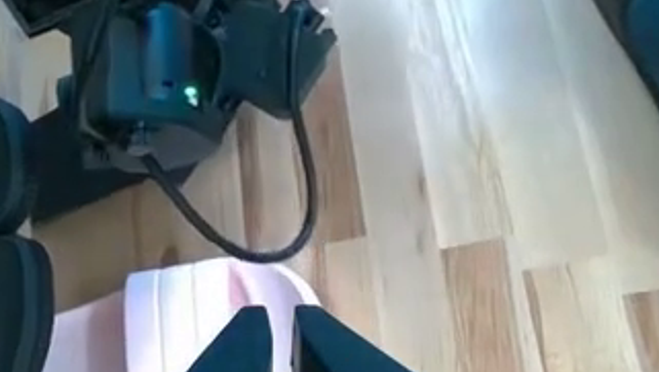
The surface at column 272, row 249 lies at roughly 0.470 meters from the camera.
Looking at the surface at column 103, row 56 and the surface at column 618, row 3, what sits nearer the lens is the surface at column 103, row 56.
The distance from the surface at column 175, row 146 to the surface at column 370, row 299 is 0.197 meters.
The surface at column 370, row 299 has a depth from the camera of 0.435 meters.
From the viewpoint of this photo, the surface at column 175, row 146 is 0.287 meters away.
